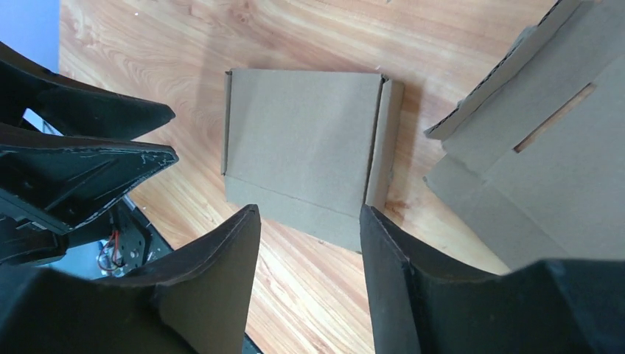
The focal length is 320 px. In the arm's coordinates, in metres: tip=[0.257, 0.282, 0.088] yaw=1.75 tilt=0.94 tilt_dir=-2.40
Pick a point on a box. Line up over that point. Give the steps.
Box: at (313, 119)
Going straight down, the gripper lands at: (351, 196)
Gap right in the image ≈ -0.026 m
Gap up in the image ≈ 0.046 m
Image right, in the arm's axes = (cos(yaw), sin(yaw)) = (cos(1.75), sin(1.75)) = (-0.178, 0.984)
Image up, in the arm's axes = (-sin(yaw), cos(yaw)) = (-0.984, -0.178)
Move = gap right × image right + gap up × image up = -0.026 × (-0.178, 0.984) + 0.046 × (-0.984, -0.178) = (-0.041, -0.034) m
Goal = tip + move = (0.257, 0.282) + (-0.041, -0.034) = (0.216, 0.248) m
Length of the move = √((-0.041)² + (-0.034)²) = 0.053 m
Already lined up (within 0.02 m)? 0.053 ≥ 0.02, so no
